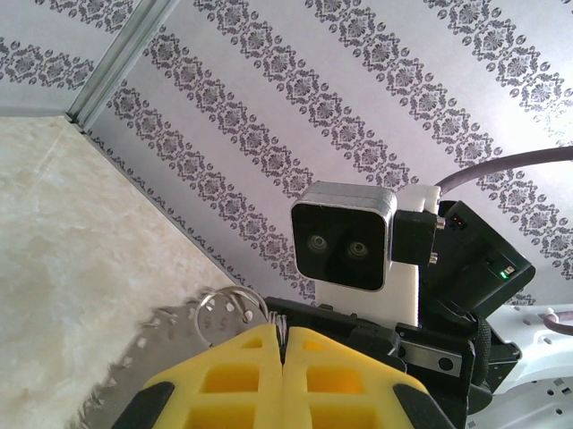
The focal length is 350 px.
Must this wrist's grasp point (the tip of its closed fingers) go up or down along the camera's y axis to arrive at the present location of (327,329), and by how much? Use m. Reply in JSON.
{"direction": "down", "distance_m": 0.021}

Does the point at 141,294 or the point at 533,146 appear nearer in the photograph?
the point at 141,294

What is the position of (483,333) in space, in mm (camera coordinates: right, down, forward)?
(133, 76, 228)

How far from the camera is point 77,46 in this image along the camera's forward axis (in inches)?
23.44

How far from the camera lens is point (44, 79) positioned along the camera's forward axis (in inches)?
23.30

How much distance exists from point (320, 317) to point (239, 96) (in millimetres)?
576

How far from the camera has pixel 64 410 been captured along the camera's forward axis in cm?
31.6

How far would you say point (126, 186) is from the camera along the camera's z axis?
636 mm

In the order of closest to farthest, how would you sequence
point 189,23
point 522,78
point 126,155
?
point 522,78 → point 189,23 → point 126,155

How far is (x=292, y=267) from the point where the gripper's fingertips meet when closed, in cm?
65.2

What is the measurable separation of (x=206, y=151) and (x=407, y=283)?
0.604 metres

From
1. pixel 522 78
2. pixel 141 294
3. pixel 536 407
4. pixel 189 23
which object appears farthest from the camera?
pixel 189 23

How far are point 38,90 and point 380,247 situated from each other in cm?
68.5

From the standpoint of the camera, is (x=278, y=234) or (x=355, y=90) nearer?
(x=355, y=90)

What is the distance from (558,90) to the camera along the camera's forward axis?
57.7 cm

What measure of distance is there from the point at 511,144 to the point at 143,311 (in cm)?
65.4

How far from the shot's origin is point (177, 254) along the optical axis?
23.86 inches

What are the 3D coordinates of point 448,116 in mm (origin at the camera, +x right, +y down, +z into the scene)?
(295, -178, 616)

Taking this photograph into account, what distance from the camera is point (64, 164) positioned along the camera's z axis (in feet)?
1.816

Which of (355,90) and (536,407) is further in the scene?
(355,90)

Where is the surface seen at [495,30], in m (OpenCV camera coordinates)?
(0.352, -0.306, 0.569)

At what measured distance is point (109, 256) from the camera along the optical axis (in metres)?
0.488

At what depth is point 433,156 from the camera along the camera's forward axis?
63.8 centimetres

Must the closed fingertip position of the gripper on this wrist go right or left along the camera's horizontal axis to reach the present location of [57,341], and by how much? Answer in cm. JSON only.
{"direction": "left", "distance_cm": 22.8}

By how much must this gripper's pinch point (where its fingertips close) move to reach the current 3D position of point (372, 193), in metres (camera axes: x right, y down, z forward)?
(0.039, -0.045, 0.060)

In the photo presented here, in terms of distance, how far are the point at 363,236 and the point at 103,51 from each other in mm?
698

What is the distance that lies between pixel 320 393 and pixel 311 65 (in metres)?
0.649
